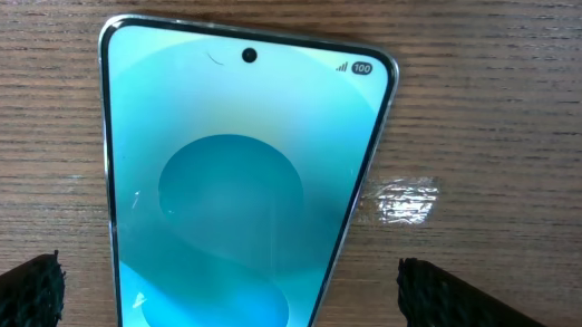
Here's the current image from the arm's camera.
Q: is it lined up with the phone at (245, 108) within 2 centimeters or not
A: no
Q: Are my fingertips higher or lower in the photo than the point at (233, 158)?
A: lower
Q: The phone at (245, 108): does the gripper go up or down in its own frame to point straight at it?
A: up
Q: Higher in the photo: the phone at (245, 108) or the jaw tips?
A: the phone at (245, 108)
